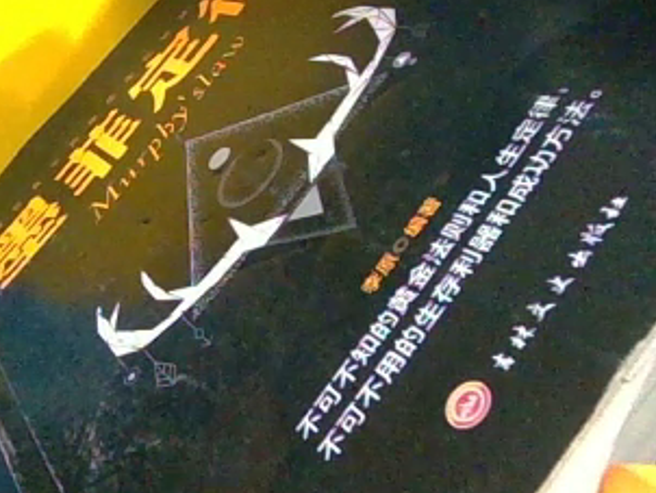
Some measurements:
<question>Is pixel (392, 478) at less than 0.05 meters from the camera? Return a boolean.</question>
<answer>false</answer>
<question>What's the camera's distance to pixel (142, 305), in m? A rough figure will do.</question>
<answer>roughly 0.16 meters</answer>
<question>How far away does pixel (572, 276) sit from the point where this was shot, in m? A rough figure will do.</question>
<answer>roughly 0.11 meters</answer>
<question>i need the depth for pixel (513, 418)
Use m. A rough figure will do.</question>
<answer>roughly 0.10 meters</answer>
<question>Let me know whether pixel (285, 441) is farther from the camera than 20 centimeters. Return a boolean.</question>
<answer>false</answer>
